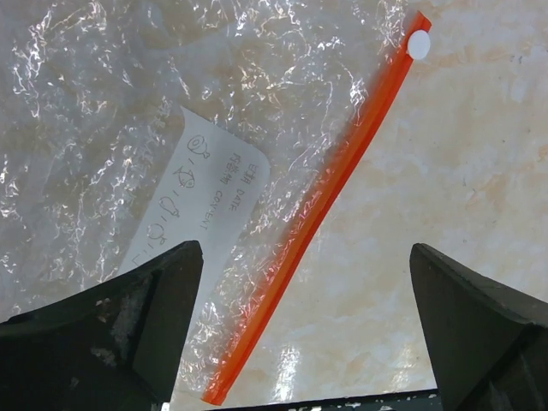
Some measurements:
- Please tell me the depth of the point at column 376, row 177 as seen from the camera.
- around 23.4cm
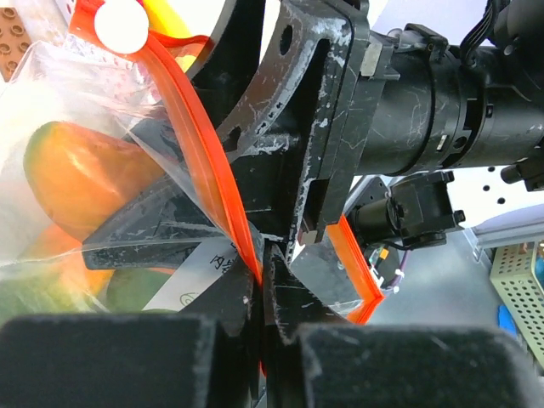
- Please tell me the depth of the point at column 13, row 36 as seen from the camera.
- around 31.0cm
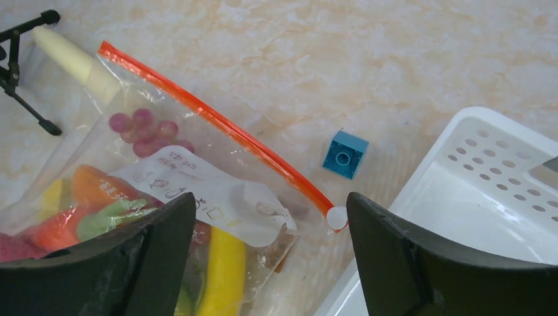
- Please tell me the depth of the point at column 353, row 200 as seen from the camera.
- around 13.9cm
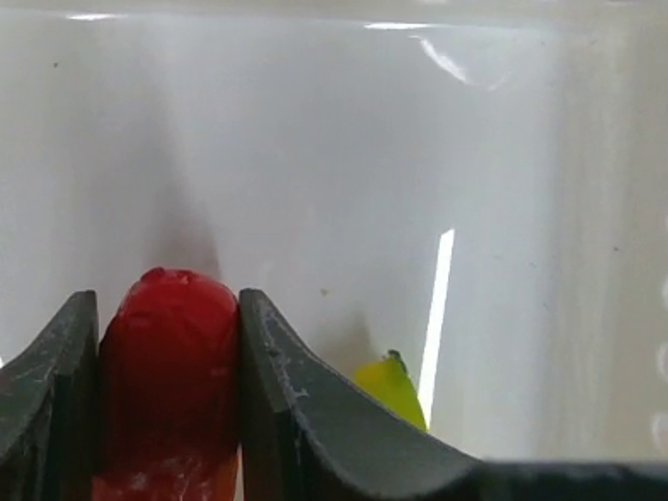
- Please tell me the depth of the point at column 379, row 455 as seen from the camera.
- around 7.4cm
